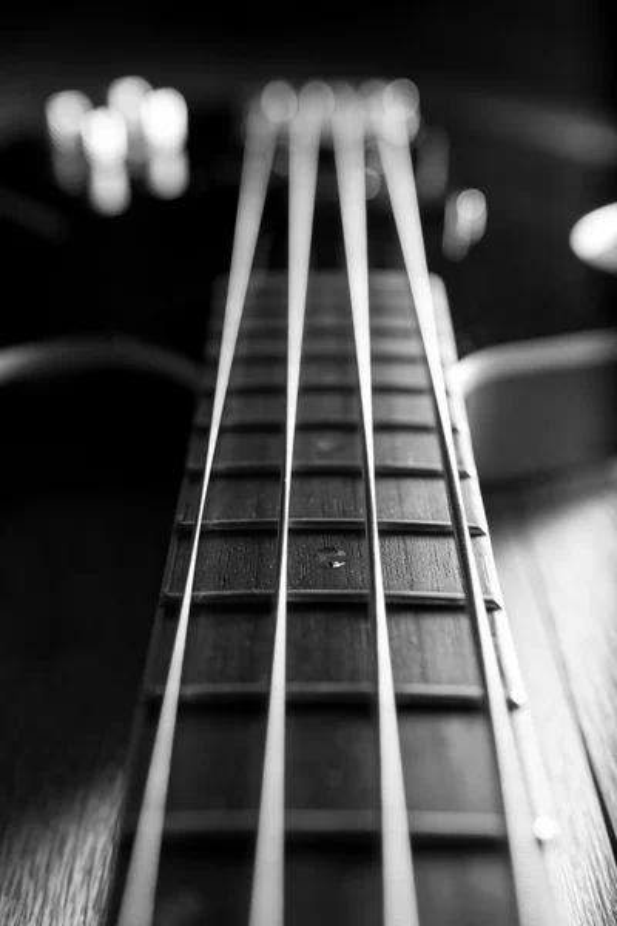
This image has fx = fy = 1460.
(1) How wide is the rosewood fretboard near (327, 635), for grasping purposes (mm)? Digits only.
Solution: 71
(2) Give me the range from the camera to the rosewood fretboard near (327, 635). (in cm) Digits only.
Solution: 29.7
